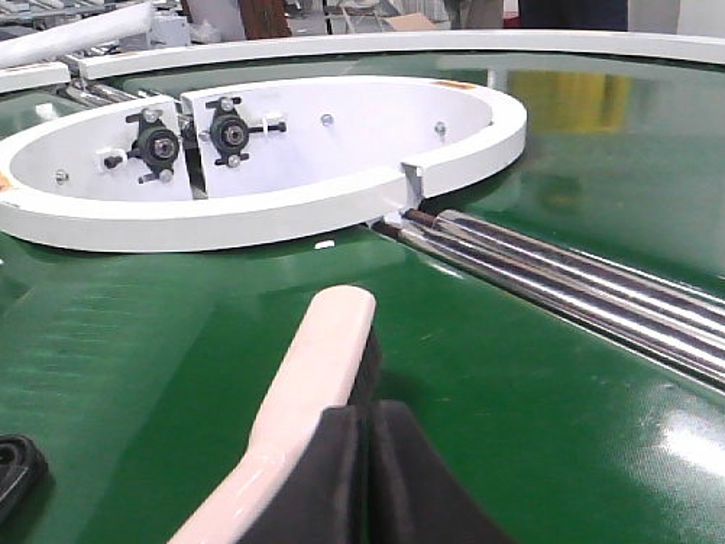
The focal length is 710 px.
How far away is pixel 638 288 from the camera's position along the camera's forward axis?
0.51 meters

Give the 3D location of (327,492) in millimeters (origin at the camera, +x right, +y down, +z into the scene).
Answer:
(-4, 27, 88)

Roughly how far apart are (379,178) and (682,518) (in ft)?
1.32

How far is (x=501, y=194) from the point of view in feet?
2.33

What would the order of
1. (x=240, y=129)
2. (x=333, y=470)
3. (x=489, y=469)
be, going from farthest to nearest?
(x=240, y=129), (x=489, y=469), (x=333, y=470)

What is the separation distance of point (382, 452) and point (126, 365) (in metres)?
0.39

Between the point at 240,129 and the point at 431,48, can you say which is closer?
the point at 240,129

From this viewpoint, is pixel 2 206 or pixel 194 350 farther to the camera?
pixel 2 206

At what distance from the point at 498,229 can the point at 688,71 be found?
0.74m

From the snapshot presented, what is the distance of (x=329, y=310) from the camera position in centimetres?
39.2

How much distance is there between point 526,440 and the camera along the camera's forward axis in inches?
14.43

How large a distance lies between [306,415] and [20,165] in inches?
25.24

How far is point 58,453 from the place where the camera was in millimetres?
387

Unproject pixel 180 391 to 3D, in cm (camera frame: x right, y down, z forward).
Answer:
(-10.9, 7.2, 43.2)

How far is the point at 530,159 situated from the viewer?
80.7cm

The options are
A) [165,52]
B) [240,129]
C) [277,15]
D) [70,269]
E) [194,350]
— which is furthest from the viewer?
[277,15]

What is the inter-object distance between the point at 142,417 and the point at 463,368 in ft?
0.62

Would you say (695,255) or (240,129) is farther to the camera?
(240,129)

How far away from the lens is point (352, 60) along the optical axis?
152.5cm

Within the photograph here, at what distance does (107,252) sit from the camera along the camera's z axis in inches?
24.49

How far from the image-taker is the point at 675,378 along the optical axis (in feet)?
1.33

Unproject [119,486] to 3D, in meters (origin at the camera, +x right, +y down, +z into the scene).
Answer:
(-0.121, 0.108, 0.360)

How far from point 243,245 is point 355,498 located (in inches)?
20.38
